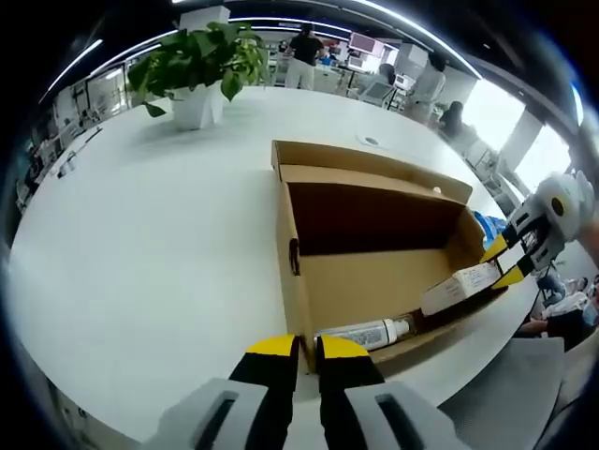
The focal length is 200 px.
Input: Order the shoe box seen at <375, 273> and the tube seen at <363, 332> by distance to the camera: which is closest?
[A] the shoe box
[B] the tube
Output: B
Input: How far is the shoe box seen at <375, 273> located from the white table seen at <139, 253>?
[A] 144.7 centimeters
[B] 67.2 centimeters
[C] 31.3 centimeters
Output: C
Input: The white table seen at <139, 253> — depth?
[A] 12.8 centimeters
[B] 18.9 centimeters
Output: B
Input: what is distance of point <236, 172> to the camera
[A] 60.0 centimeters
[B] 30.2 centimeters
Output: B
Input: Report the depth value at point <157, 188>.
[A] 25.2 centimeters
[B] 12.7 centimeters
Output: A
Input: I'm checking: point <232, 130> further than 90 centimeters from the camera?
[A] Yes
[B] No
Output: B
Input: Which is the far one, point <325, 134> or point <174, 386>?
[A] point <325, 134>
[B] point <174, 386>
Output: A
